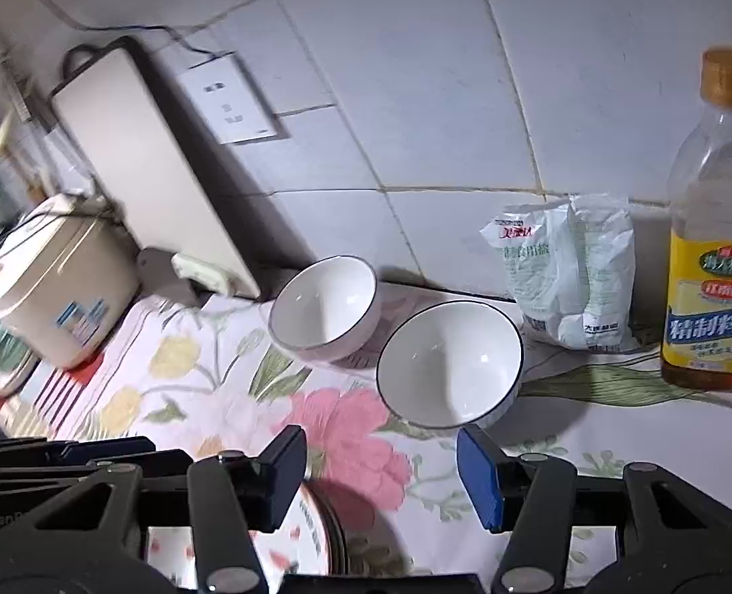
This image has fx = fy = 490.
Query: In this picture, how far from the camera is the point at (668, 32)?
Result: It's 212 mm away.
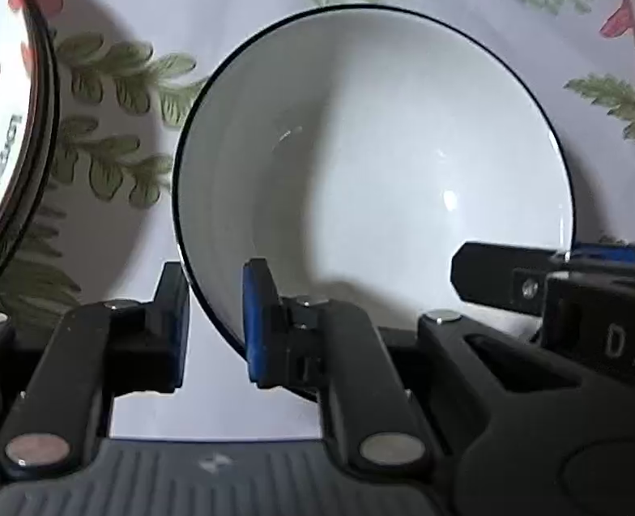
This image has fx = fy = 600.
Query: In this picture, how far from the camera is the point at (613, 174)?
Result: It's 276 mm away.
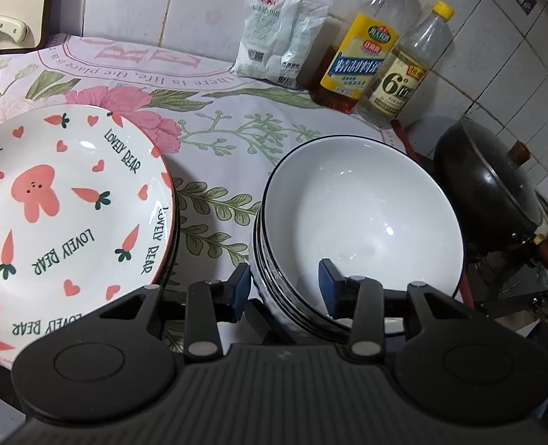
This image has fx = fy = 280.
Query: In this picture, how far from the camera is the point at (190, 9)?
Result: It's 309 mm away.
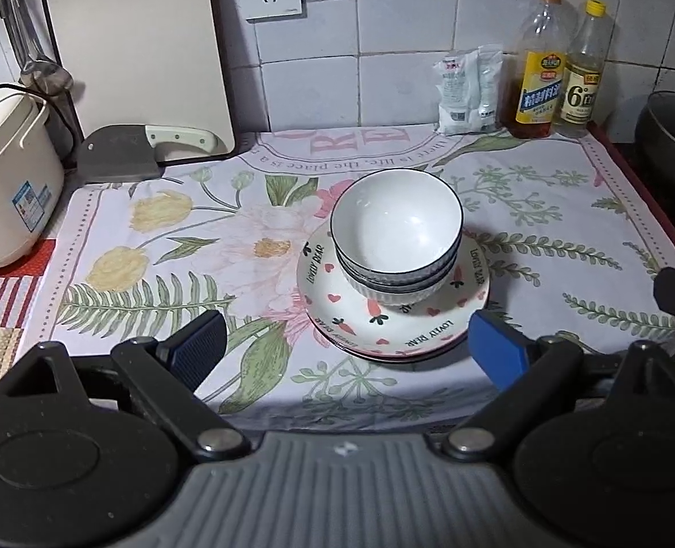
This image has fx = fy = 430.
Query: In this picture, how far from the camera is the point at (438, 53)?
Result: It's 592 mm away.
